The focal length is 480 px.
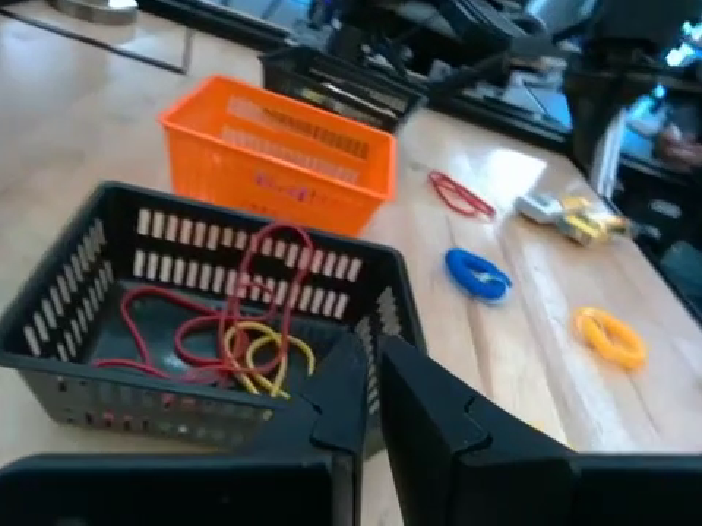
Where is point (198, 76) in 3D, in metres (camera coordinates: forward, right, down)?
(0.510, -0.167, -0.204)

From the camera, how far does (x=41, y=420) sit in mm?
182

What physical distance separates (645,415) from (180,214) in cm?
31.0

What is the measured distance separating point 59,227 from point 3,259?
0.125ft

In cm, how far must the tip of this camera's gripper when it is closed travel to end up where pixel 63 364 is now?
10.5

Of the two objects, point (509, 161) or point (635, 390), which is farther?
point (509, 161)

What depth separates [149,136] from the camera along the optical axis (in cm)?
38.1

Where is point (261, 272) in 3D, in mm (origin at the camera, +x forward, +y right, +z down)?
(254, -49, 5)

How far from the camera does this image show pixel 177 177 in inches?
12.06

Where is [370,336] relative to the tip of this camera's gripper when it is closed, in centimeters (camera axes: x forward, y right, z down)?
(14.0, 0.6, 1.9)

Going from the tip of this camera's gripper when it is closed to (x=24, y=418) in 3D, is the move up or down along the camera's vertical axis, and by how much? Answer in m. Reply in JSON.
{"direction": "down", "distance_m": 0.042}

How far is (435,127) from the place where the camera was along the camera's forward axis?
0.634 meters

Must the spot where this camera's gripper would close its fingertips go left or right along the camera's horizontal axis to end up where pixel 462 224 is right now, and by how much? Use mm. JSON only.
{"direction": "right", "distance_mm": 97}

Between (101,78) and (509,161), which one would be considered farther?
(509,161)

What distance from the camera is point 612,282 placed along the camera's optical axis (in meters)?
0.445

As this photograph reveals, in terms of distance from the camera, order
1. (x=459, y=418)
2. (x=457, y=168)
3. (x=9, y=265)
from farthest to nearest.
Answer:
(x=457, y=168)
(x=9, y=265)
(x=459, y=418)

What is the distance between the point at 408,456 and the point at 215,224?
18.4cm

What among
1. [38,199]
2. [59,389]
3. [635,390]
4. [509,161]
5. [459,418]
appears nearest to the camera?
[459,418]

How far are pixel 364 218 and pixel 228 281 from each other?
0.100m

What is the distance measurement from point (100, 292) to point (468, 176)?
420mm

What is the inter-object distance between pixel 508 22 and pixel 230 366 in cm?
93.4

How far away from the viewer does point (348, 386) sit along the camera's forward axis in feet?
0.254

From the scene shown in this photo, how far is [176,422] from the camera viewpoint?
0.175m

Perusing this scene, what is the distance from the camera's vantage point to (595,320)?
1.223ft

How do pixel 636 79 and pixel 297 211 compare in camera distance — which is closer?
pixel 297 211

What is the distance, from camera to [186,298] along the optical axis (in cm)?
25.0

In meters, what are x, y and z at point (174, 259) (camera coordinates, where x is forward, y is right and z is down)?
(0.245, -0.093, -0.002)
